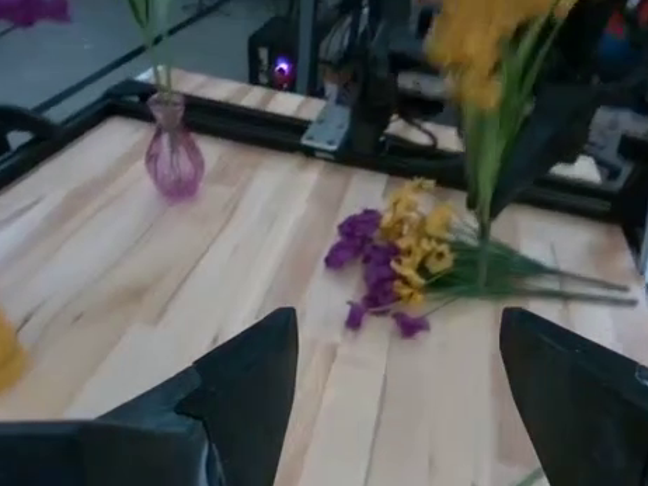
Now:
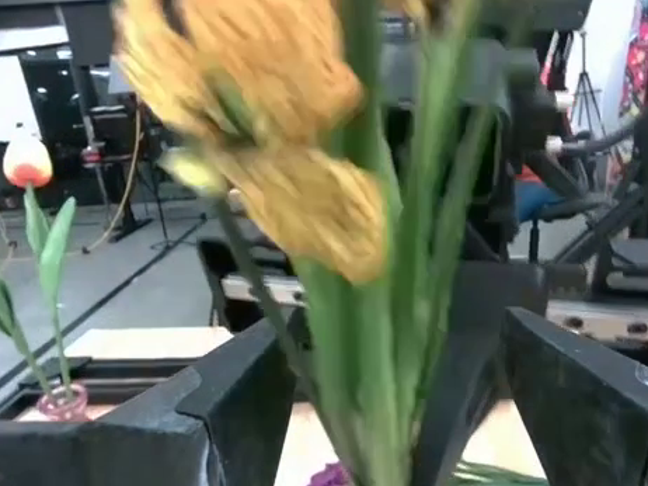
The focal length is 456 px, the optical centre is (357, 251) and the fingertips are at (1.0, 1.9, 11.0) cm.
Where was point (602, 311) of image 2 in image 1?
[638, 116]
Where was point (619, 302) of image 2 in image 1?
out of view
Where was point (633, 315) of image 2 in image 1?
out of view
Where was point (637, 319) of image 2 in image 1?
out of view
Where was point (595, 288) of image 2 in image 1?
[637, 99]
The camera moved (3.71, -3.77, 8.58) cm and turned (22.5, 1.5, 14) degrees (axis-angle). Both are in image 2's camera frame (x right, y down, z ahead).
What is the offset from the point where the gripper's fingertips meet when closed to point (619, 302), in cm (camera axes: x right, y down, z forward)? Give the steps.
Match in image 1: out of view, so can't triangulate
Depth ~ 16.0 cm
Right of the camera = (x - centre x) * depth / focal length = (619 - 357) * 16.0 / 456 = 9.2 cm
Down from the camera = (y - centre y) * depth / focal length = (302 - 251) * 16.0 / 456 = 1.8 cm
Offset = (right, down, depth) - fingertips = (9.2, 1.8, 16.0) - (1.0, 1.9, 11.0) = (8.2, -0.1, 5.0) cm
Would the fingertips close on that exact spot? no
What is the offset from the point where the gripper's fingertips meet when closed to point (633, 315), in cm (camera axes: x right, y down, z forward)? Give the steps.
Match in image 1: out of view, so can't triangulate
Depth ~ 15.5 cm
Right of the camera = (x - centre x) * depth / focal length = (633 - 357) * 15.5 / 456 = 9.4 cm
Down from the camera = (y - centre y) * depth / focal length = (315 - 251) * 15.5 / 456 = 2.2 cm
Offset = (right, down, depth) - fingertips = (9.4, 2.2, 15.5) - (1.0, 1.9, 11.0) = (8.4, 0.3, 4.5) cm
Would the fingertips close on that exact spot? no
